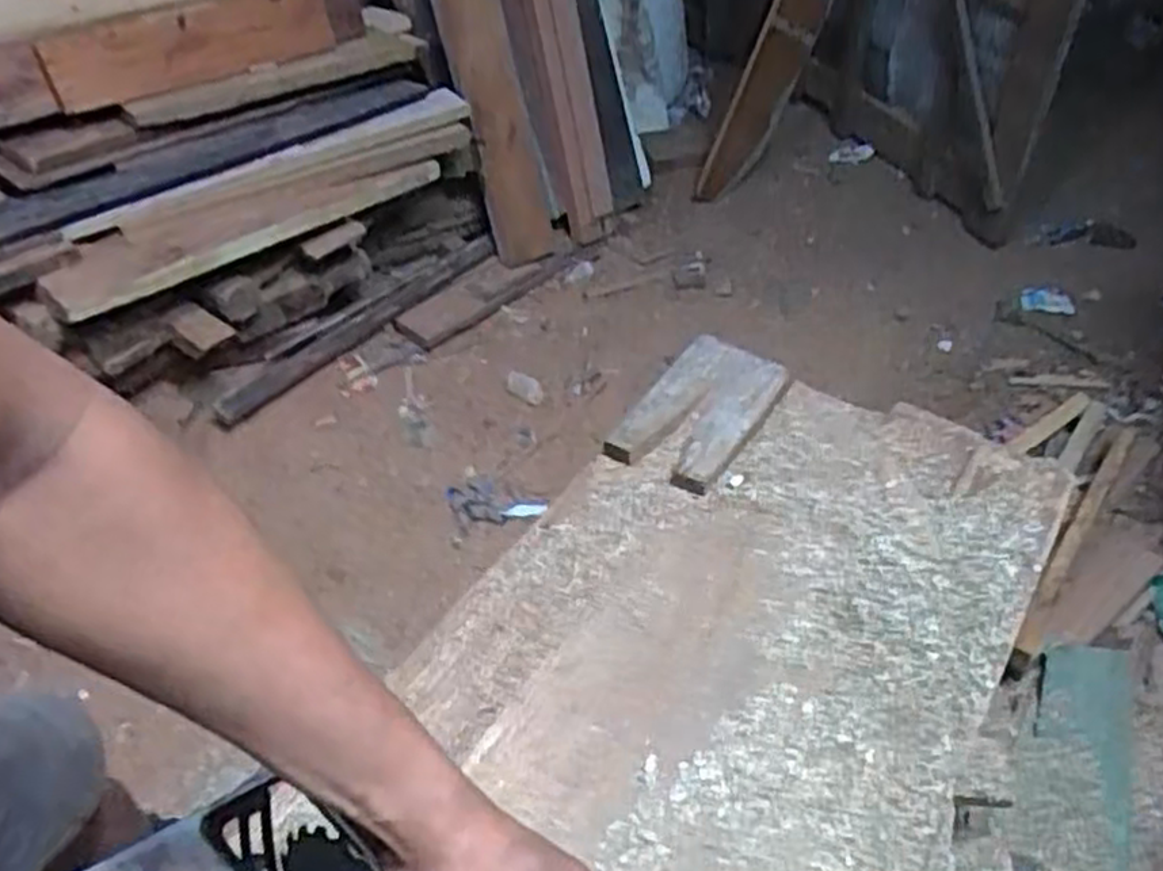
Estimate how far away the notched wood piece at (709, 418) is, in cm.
98.0
